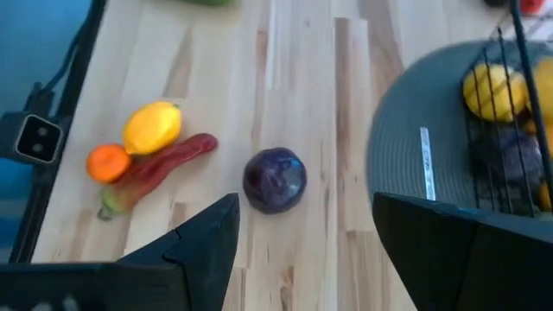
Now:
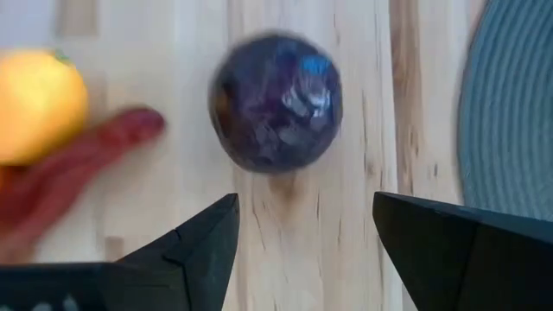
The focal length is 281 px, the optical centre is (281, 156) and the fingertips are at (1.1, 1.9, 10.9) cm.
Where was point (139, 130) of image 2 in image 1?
[205, 145]
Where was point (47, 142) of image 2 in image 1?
[162, 145]
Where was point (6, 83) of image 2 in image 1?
[153, 113]
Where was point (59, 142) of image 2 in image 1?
[166, 145]
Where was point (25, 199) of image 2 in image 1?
[149, 171]
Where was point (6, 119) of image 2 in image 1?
[150, 131]
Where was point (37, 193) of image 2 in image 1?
[155, 169]
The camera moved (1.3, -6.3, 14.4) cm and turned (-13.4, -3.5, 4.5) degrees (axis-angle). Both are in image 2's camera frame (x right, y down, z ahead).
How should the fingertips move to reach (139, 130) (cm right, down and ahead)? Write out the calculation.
In image 1: (205, 145)
Lens distortion: small
With the camera's turn undone = (205, 145) rotated by (13.4, 3.5, -4.5) degrees = (218, 84)
Parallax in x = 218 - 139 = 79 px
Pixels from centre = 218 - 281 = -63 px
Depth = (focal length * move right - pixels from centre * move ahead) / parallax = (281 * 1.3 - (-63) * 14.4) / 79 = (365.3 - (-907.2)) / 79 = 1272.5 / 79 = 16.1 cm
Right of the camera = (x - centre x) * depth / focal length = (139 - 281) * 16.1 / 281 = -8.1 cm
Down from the camera = (y - centre y) * depth / focal length = (130 - 156) * 16.1 / 281 = -1.5 cm
Offset = (right, down, depth) - fingertips = (-8.1, -1.5, 16.1) - (1.1, 1.9, 10.9) = (-9.2, -3.4, 5.2) cm
Between the fingers? no
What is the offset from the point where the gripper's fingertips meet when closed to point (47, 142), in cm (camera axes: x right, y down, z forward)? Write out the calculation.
In image 1: (162, 145)
Lens distortion: small
With the camera's turn undone = (162, 145) rotated by (13.4, 3.5, -4.5) degrees = (175, 87)
Parallax in x = 175 - 47 = 128 px
Pixels from centre = 175 - 281 = -106 px
Depth = (focal length * move right - pixels from centre * move ahead) / parallax = (281 * 1.3 - (-106) * 14.4) / 128 = (365.3 - (-1526.4)) / 128 = 1891.7 / 128 = 14.8 cm
Right of the camera ~ -12.5 cm
Down from the camera ~ -0.8 cm
Offset = (right, down, depth) - fingertips = (-12.5, -0.8, 14.8) - (1.1, 1.9, 10.9) = (-13.6, -2.7, 3.9) cm
Between the fingers? no
